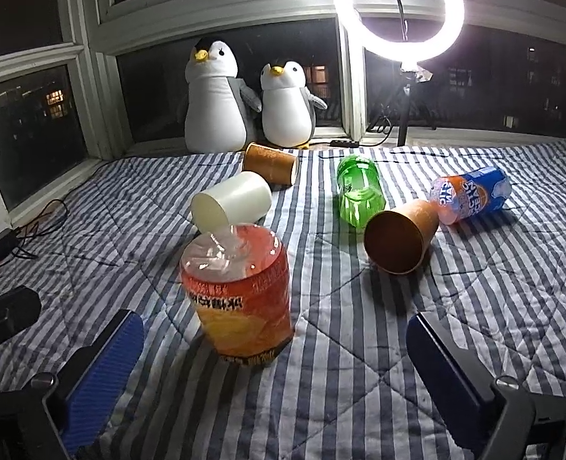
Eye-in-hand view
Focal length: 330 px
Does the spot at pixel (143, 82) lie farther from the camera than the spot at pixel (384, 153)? Yes.
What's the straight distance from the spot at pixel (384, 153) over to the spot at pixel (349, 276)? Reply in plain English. Just about 0.396 m.
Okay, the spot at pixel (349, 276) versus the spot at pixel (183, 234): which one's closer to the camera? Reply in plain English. The spot at pixel (349, 276), by the look of it.
